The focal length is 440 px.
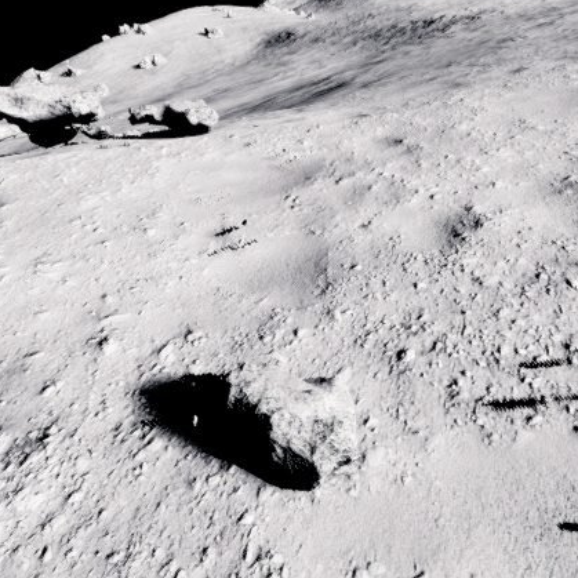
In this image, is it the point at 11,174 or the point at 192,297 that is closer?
the point at 192,297

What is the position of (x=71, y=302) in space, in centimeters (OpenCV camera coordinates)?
(-154, 8, 330)

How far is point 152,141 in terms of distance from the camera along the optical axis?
5.74 m

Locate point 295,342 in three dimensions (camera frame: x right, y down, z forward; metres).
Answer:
(0.05, 0.31, 2.71)

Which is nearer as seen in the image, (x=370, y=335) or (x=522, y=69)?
(x=370, y=335)

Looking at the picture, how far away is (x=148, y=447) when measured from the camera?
2.36 m

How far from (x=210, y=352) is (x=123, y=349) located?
0.57 m

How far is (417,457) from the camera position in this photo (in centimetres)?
192

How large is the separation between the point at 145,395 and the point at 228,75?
84.5 metres

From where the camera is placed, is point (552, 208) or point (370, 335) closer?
point (370, 335)

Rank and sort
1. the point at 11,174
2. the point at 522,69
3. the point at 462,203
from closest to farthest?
the point at 462,203, the point at 11,174, the point at 522,69

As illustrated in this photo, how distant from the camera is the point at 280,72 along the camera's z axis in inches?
2080

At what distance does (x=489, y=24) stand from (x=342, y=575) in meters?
37.1

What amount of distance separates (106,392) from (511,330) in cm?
230

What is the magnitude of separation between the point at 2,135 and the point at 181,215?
2760 mm

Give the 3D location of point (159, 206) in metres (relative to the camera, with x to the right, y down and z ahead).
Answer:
(-1.23, -0.81, 4.30)

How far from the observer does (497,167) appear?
13.0 feet

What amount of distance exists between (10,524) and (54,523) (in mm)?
205

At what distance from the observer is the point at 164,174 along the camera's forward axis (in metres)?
4.82

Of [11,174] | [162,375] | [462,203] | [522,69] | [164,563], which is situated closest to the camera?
[164,563]

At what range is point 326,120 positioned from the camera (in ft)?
20.1

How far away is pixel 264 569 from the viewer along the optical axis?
1.75 m

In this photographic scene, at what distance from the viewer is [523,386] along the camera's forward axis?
80.4 inches
